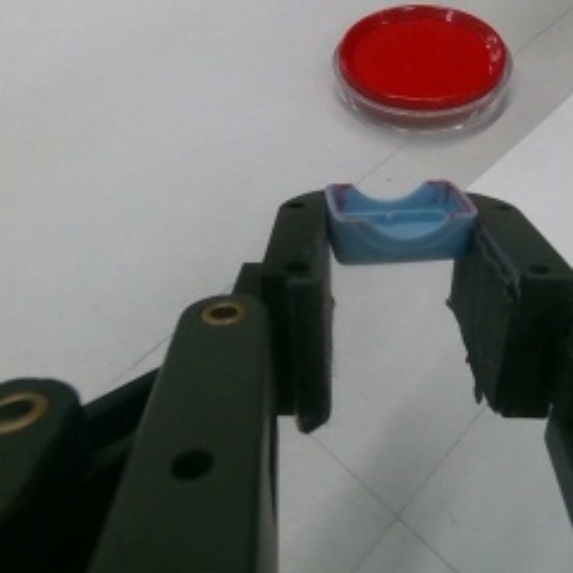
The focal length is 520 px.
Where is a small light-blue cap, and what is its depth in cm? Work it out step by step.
Position in the image: (402, 223)
Endpoints: (331, 225), (477, 219)
Apparent size = sqrt((477 - 331)**2 + (225 - 219)**2) = 146 px
Actual size ~ 2.3 cm
Depth = focal length * actual size / apparent size = 520 * 2.3 / 146 = 8.2 cm
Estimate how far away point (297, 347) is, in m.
0.077
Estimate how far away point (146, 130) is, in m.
0.232
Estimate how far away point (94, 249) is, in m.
0.195
